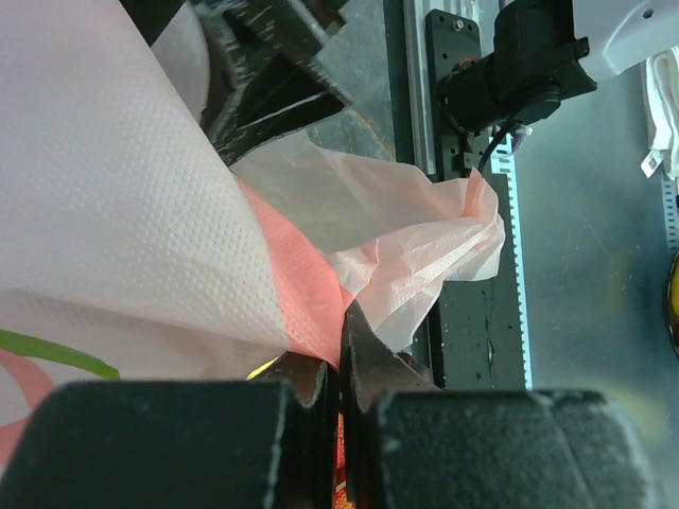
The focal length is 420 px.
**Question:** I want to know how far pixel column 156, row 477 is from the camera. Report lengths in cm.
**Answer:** 2.9 centimeters

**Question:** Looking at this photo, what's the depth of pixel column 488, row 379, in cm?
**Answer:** 43.7 centimeters

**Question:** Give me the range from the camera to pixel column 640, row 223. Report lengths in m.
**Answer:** 0.602 meters

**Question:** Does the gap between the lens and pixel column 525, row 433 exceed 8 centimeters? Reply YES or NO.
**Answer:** NO

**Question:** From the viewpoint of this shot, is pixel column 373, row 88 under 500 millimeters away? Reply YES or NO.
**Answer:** YES

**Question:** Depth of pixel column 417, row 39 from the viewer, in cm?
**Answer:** 42.3 centimeters

